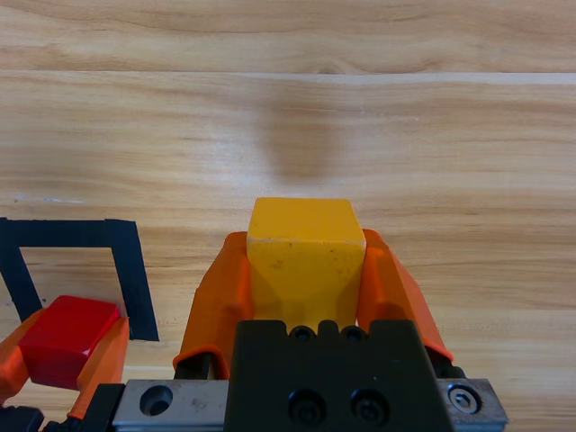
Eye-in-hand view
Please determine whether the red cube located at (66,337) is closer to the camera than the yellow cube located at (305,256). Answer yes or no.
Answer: no
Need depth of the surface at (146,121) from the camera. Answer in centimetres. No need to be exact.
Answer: 19 centimetres
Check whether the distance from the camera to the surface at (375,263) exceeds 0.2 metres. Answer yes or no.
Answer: no
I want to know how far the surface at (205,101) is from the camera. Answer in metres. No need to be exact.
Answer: 0.19 metres
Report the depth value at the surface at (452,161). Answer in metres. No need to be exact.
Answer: 0.20 metres
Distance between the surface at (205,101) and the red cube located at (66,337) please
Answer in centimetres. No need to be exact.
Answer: 16 centimetres
